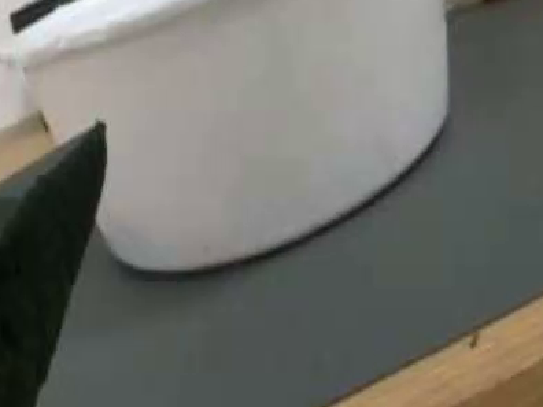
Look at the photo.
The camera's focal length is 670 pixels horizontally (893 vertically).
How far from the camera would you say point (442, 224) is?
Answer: Around 25.5 cm.
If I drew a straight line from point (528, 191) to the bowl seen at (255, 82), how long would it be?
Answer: Around 10.9 cm.
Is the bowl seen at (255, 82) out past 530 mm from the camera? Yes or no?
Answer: No.
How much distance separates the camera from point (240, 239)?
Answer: Around 27.5 cm.
